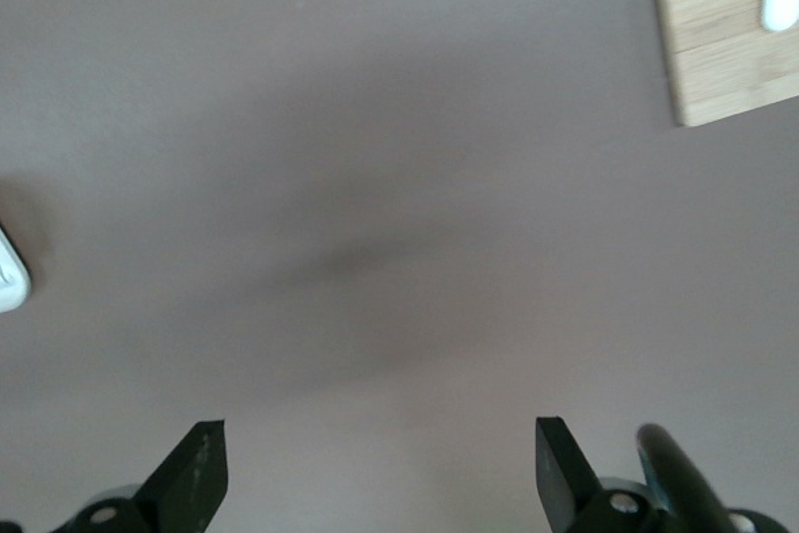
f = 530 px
Determine the left-right offset of the wooden cutting board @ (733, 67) from the fingertips. (Unit: centimeters) Just the number. Use signs: + is right.
23.3
Would the wooden cutting board remain out ahead of the end effector after it moves 40 cm forward?
No
Based on the hand-eye camera, up or down to aim at the wooden cutting board?
up
